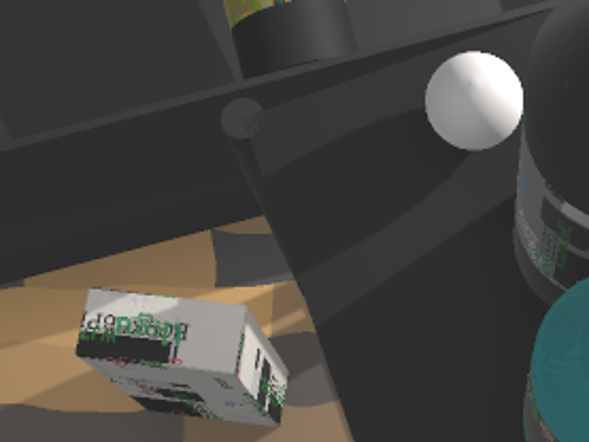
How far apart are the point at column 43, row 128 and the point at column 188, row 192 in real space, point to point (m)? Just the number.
0.161
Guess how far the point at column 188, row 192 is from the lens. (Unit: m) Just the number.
0.915
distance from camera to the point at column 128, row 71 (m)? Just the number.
1.031
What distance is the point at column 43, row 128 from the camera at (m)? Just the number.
1.026
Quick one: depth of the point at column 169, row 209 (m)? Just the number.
0.936
